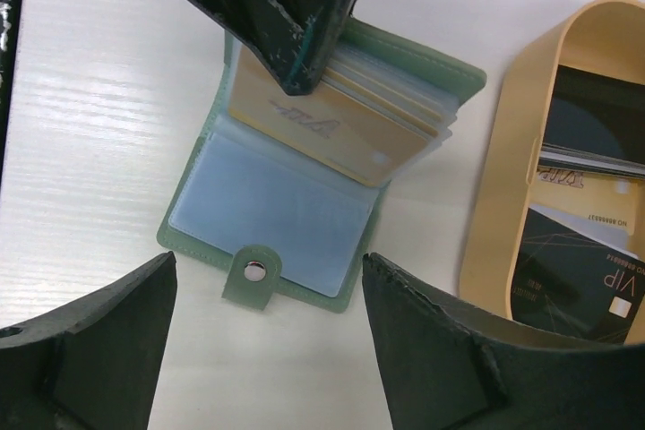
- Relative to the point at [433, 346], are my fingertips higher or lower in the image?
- In the image, the fingertips appear higher than the point at [433, 346].
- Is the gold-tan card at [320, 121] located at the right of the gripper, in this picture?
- Yes
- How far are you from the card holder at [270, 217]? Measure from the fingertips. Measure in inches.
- Something like 2.0 inches.
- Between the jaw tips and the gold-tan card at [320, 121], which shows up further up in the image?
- The gold-tan card at [320, 121] is further up in the image.
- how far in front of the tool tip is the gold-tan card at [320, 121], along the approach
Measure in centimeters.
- Roughly 6.0 centimeters ahead of the tips.
